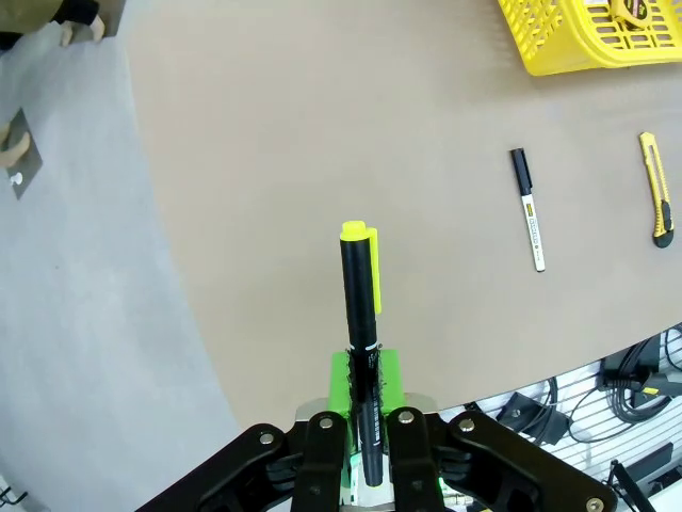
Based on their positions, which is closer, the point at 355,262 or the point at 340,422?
the point at 340,422

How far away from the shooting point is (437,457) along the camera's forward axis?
99mm

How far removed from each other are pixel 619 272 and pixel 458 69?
1.015ft

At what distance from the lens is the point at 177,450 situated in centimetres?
157.3

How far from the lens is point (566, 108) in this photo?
1.180ft

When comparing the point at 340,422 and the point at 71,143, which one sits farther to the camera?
the point at 71,143

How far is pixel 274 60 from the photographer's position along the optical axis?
38.6 cm

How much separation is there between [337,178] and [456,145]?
133 millimetres

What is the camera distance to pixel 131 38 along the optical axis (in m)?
0.394

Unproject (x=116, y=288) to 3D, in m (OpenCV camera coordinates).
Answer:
(-0.940, 0.122, 1.441)

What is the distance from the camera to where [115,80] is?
1.280 m

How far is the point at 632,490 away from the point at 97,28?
7.315 feet

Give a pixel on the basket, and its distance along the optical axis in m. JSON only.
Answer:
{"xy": [581, 43], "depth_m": 0.188}

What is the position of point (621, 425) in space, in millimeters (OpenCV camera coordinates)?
(568, 332, 575)

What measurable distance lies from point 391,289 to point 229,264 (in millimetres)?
188

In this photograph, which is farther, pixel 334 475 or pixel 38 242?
pixel 38 242

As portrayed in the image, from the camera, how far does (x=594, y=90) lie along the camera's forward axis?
350mm

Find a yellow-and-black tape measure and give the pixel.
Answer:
(636, 10)

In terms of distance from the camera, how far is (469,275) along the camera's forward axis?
0.409m
